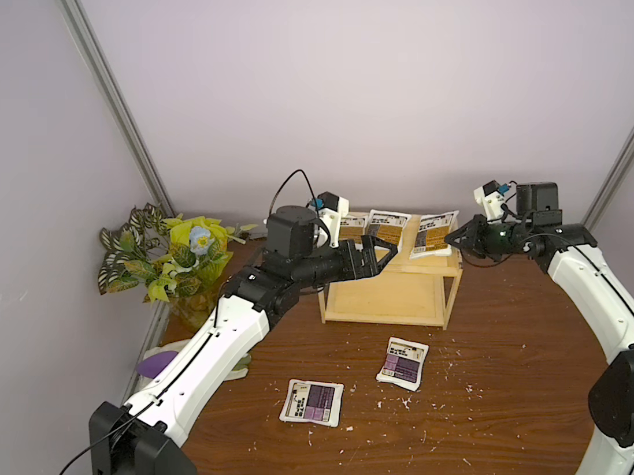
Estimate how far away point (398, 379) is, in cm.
93.9
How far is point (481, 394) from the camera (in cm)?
92.9
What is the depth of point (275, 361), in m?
0.99
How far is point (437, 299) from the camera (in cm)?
106.8
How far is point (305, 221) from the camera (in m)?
0.58
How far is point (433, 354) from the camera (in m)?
0.99
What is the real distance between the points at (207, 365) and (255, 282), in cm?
12.9
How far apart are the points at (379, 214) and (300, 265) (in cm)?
39.2
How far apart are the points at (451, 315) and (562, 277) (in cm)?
39.4
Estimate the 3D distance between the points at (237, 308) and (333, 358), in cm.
50.7
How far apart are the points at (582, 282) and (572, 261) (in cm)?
3.5
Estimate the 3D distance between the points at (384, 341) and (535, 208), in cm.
48.9
